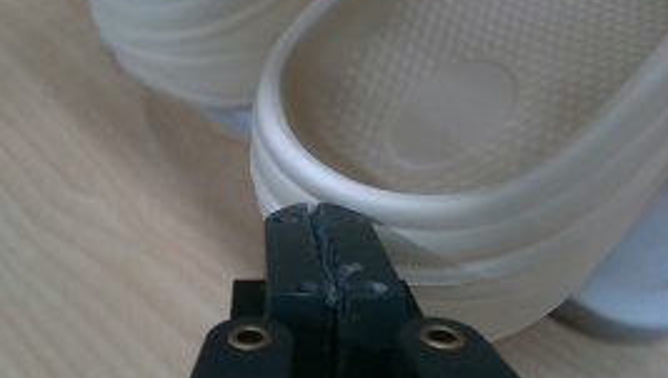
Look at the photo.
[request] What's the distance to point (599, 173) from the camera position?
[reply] 9.8 centimeters
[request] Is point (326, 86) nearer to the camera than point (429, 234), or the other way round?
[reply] point (429, 234)
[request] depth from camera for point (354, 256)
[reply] 8.7 centimeters
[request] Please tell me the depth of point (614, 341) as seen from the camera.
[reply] 14.6 centimeters
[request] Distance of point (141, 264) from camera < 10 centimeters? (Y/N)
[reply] N
